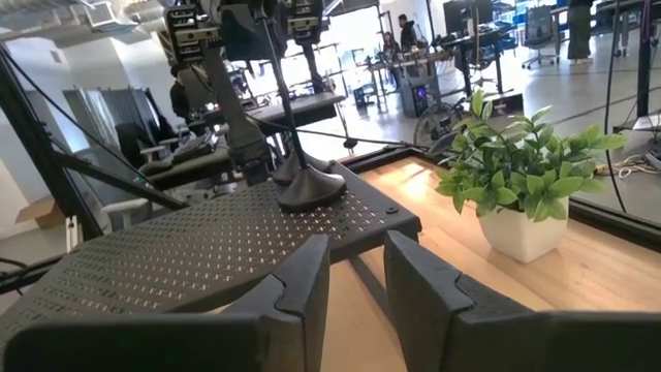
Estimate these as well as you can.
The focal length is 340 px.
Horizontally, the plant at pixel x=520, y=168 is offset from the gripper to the right.
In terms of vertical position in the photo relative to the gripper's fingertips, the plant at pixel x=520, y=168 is further up.
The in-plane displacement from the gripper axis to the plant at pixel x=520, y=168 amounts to 17.5 centimeters right and 4.0 centimeters down.
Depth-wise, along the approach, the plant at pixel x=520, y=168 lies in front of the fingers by 21.5 centimeters.
